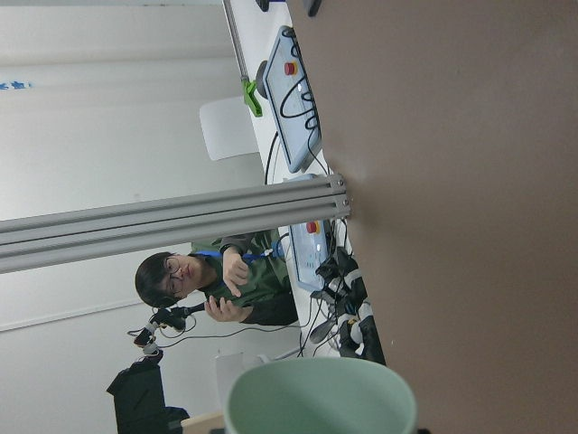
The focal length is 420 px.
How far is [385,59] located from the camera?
52.0cm

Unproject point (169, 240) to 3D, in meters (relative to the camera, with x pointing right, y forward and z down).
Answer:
(-0.165, 0.578, 0.028)

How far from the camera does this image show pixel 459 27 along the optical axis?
1.312 ft

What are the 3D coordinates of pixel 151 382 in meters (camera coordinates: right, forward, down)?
(-0.361, 1.098, 0.427)

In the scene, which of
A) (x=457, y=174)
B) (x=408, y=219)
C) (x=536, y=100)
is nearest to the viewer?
(x=536, y=100)

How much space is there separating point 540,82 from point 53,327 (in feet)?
8.358

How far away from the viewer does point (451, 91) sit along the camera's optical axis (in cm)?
42.4

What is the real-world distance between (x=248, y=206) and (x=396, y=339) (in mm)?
286

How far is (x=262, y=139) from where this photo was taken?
1381 mm

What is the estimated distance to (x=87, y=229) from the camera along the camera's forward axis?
55.0cm

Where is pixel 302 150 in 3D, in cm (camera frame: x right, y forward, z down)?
(3.1, 97.0, -15.9)

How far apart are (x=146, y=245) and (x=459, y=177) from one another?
401 mm

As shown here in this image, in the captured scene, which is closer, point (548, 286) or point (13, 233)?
point (548, 286)

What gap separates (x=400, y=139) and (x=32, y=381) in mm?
2462

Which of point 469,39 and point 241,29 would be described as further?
point 241,29

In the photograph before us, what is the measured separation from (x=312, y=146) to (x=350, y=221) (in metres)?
0.300

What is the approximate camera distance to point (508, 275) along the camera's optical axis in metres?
0.393

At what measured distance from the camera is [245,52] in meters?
1.358

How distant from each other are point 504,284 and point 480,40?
22.7 cm

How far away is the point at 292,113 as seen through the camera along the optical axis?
3.326 feet

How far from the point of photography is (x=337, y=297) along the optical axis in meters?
0.906

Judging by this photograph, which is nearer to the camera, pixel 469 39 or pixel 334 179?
pixel 469 39

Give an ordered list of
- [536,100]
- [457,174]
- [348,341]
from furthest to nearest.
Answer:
[348,341] > [457,174] > [536,100]
